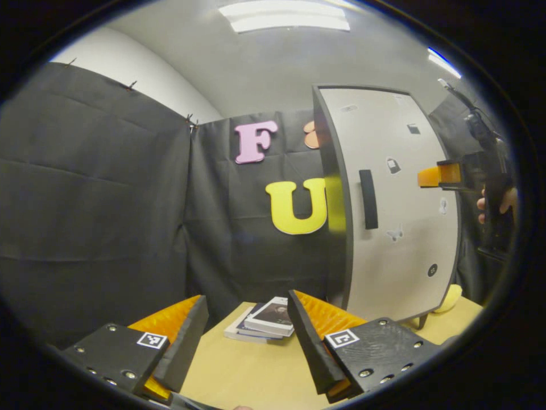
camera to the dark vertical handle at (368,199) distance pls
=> 39.3cm
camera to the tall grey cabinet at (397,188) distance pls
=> 40.2cm
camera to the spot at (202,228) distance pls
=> 102.7cm
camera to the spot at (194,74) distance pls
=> 160.6cm
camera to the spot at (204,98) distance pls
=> 210.8cm
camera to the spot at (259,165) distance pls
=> 110.4cm
